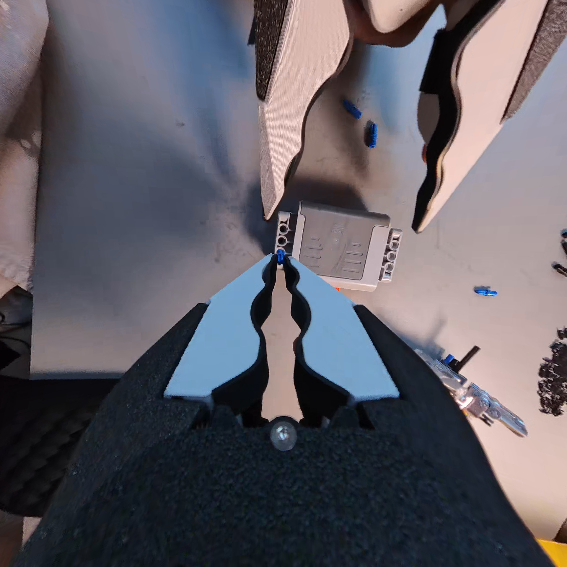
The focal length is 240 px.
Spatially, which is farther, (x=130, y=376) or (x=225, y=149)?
(x=225, y=149)

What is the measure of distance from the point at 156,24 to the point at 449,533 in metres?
0.265

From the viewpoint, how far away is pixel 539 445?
253mm

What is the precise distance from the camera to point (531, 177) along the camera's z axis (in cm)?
19.3

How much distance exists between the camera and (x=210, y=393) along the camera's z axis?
64 millimetres

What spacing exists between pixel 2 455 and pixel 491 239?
442 mm

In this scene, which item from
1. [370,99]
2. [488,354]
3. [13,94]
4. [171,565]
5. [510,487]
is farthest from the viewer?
[510,487]

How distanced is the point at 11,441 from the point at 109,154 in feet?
0.784

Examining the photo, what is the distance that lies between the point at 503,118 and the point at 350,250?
93 millimetres

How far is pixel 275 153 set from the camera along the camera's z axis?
0.382ft

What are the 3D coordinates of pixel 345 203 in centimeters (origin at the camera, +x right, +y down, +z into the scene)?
(4.9, -6.3, 18.8)

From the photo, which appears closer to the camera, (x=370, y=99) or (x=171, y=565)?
(x=171, y=565)

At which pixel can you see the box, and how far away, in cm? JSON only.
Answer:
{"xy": [336, 245], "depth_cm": 16.3}

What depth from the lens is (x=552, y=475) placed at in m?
0.263

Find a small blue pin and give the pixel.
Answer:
(280,255)

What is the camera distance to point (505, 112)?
0.340 feet

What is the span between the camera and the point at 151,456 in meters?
0.048

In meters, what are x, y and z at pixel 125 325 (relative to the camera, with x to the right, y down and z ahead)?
(-0.131, 0.035, 0.197)

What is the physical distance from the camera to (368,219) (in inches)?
6.34
